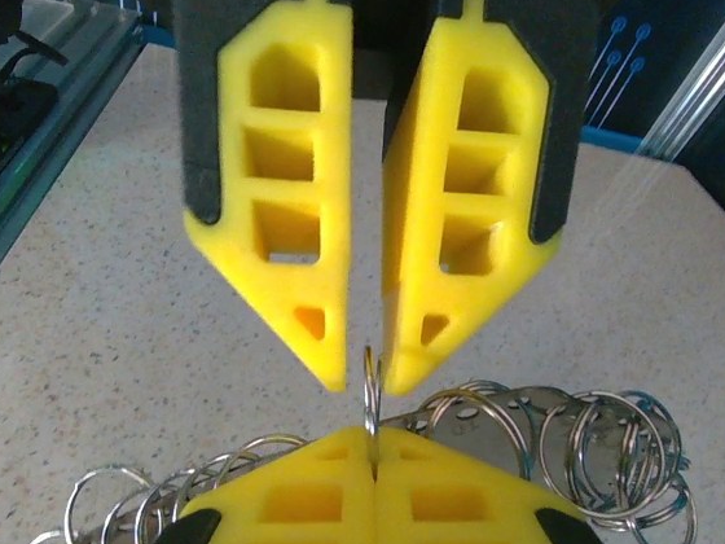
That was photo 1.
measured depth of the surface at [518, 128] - 80 mm
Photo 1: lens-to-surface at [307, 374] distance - 298 mm
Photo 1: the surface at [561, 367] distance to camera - 357 mm
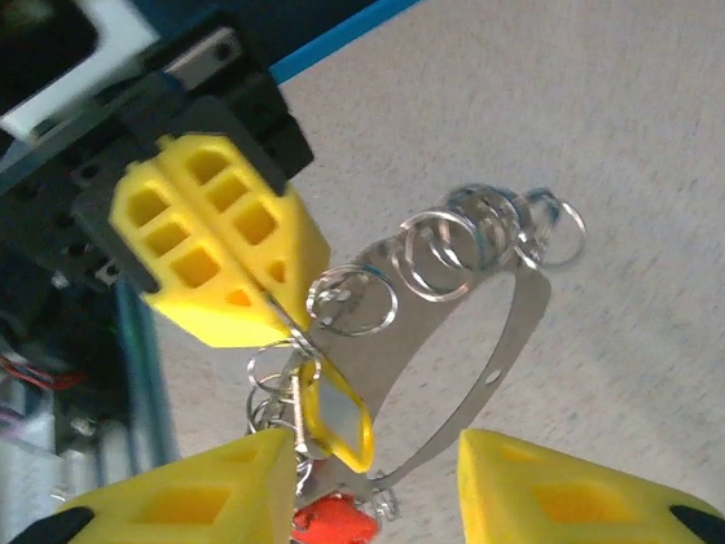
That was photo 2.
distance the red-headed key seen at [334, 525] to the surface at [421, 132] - 403 mm
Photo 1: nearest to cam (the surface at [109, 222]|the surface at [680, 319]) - the surface at [109, 222]
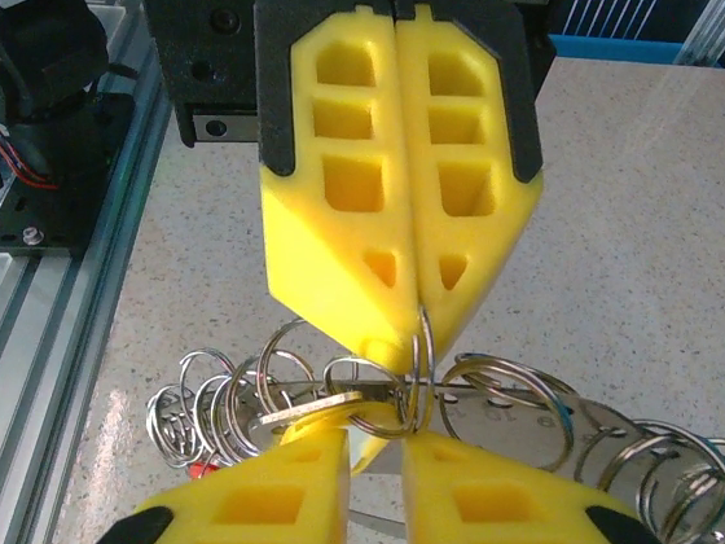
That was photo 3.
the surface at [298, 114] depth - 86 mm
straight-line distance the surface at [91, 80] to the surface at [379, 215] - 369 mm
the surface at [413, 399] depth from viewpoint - 87 mm
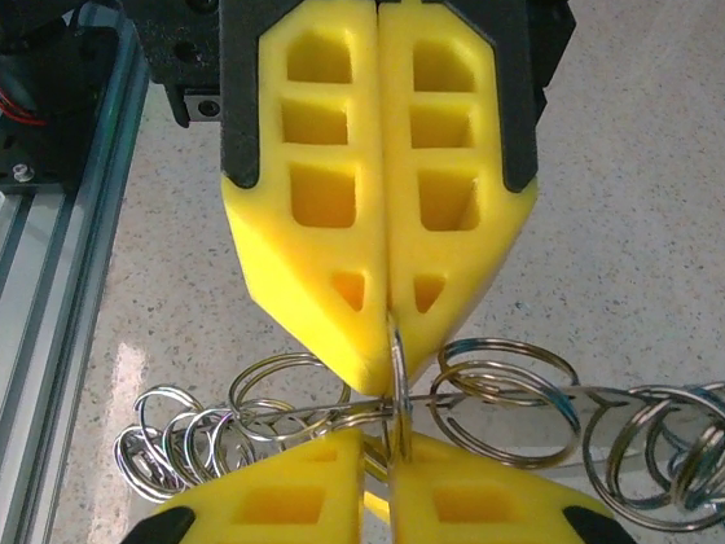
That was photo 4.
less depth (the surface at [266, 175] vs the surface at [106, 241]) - the surface at [266, 175]
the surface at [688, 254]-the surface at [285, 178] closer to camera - the surface at [285, 178]
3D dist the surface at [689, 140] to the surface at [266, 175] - 511 mm
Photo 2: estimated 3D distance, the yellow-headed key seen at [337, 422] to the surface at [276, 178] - 70 mm
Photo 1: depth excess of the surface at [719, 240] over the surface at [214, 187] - 488 mm
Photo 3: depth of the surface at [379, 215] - 83 mm
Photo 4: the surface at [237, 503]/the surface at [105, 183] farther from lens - the surface at [105, 183]
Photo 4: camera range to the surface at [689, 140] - 462 mm
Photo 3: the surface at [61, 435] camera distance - 303 mm
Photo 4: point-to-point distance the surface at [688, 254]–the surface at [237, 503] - 421 mm
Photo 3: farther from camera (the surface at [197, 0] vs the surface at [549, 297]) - the surface at [549, 297]
